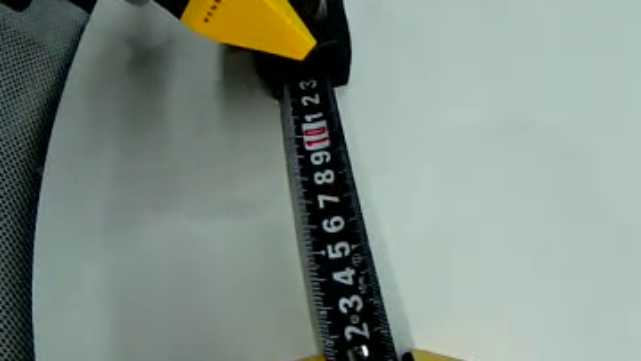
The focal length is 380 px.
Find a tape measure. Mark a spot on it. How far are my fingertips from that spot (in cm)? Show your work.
Where the fingertips would meet: at (384, 349), depth ≈ 12.5 cm
Tape measure: at (343, 290), depth ≈ 12.2 cm
Forward = object depth - fingertip depth = 12.2 - 12.5 = -0.3 cm
Right of the fingertips ≈ -1.4 cm
Down from the fingertips ≈ -2.4 cm
Distance = √(forward² + right² + down²) = √((-0.3)² + (-1.4)² + (-2.4)²) = 2.8 cm
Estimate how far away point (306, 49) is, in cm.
13.3
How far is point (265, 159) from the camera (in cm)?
16.4
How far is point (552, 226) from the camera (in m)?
0.15
